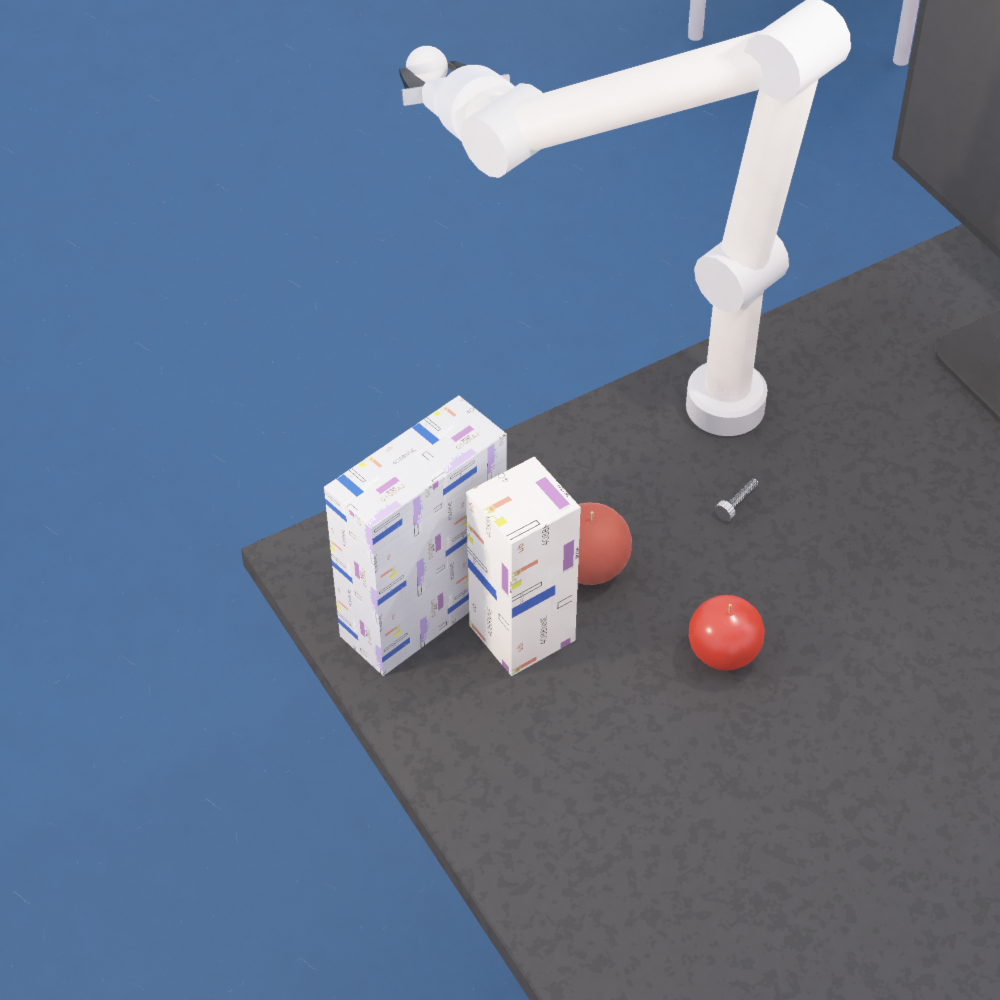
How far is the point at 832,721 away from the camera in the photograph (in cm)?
186.5

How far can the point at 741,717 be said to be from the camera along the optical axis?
6.129 ft

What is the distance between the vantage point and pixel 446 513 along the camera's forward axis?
71.14 inches

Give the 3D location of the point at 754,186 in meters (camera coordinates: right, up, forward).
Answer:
(0.222, 0.274, 1.836)

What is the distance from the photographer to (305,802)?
2.85 metres

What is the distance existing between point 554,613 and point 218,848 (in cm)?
109.5

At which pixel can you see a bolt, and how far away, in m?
(728,507), 1.999 m

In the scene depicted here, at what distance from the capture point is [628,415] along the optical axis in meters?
2.10

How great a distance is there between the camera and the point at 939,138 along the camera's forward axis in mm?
2123

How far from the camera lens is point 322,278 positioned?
11.483 feet

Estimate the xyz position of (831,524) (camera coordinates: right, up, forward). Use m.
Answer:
(0.317, -0.023, 2.008)

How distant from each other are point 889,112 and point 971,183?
1.72 metres

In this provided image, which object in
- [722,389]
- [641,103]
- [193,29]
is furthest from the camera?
[193,29]

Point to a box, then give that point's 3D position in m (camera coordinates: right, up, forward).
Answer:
[409,532], at (-0.077, -0.028, 1.782)

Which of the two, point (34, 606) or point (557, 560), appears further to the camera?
point (34, 606)

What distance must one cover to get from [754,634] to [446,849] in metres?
0.33

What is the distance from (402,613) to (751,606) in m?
0.31

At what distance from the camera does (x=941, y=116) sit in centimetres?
210.5

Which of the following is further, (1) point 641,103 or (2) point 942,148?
(2) point 942,148
